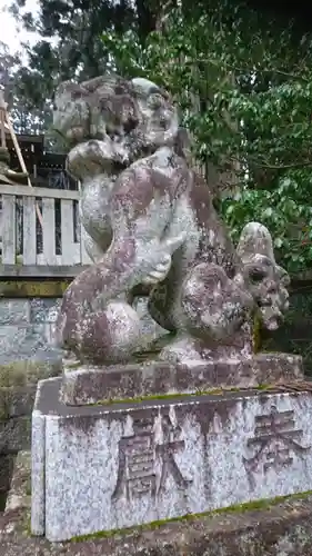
Operator: Report the longest visible dimension of the stone komainu statue near <154, 236>. (Unit: centimeters) Digits only.
Robot: 94
Operator: Report the longest visible dimension of the stone base block near <174, 378>. (Unit: centimeters) Digits only.
Robot: 71
Operator: Grasp planning: width of the stone komainu statue near <154, 236> (centimeters)? Digits only.
Robot: 63
Operator: Range to the stone komainu statue near <154, 236> (centimeters)? Digits only.
Robot: 181
